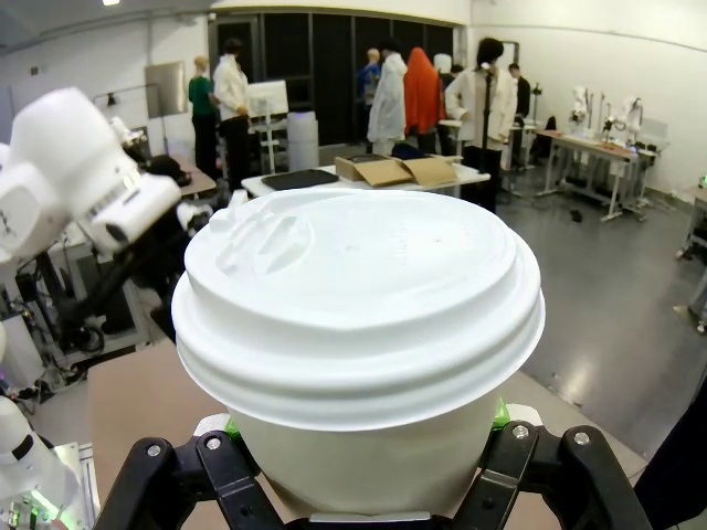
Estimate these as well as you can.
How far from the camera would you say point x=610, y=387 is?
179.7 cm

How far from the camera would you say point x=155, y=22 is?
465.5 cm

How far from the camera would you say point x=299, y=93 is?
630.5 cm

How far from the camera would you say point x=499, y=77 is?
254.7 cm

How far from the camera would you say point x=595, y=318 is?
234.4 cm

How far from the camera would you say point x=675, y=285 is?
265.0 cm

